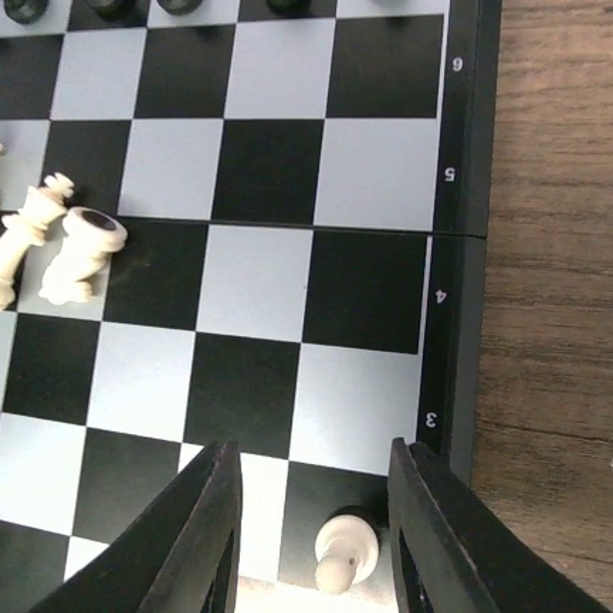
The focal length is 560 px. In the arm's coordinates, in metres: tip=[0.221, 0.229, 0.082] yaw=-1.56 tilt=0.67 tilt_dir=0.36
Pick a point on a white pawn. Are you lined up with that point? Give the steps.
White pawn: pixel (346, 548)
Where the gripper would land if lowered straight down: (366, 445)
Offset right in the picture ≈ -0.003 m
Offset up in the picture ≈ -0.022 m
Picture right, in the arm's axes = (cos(yaw), sin(yaw)) = (cos(-1.56), sin(-1.56)) = (0.011, -1.000)
Picture up, in the arm's axes = (-sin(yaw), cos(yaw)) = (1.000, 0.011)
Move = offset right × picture right + offset up × picture up = -0.003 × (0.011, -1.000) + (-0.022) × (1.000, 0.011) = (-0.022, 0.003) m
New position = tip + move = (0.221, 0.229) + (-0.022, 0.003) = (0.199, 0.232) m
Distance to move = √((-0.022)² + 0.003²) = 0.022 m
Lined up (within 0.02 m)? 0.022 ≥ 0.02, so no
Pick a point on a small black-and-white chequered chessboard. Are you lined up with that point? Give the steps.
Small black-and-white chequered chessboard: pixel (287, 305)
Where the gripper would land if lowered straight down: (366, 445)
Offset right in the picture ≈ -0.022 m
Offset up in the picture ≈ 0.037 m
Picture right, in the arm's axes = (cos(yaw), sin(yaw)) = (cos(-1.56), sin(-1.56)) = (0.011, -1.000)
Picture up, in the arm's axes = (-sin(yaw), cos(yaw)) = (1.000, 0.011)
Move = offset right × picture right + offset up × picture up = -0.022 × (0.011, -1.000) + 0.037 × (1.000, 0.011) = (0.037, 0.022) m
New position = tip + move = (0.221, 0.229) + (0.037, 0.022) = (0.258, 0.251) m
Distance to move = √(0.037² + 0.022²) = 0.043 m
Lined up (within 0.02 m)? 0.043 ≥ 0.02, so no
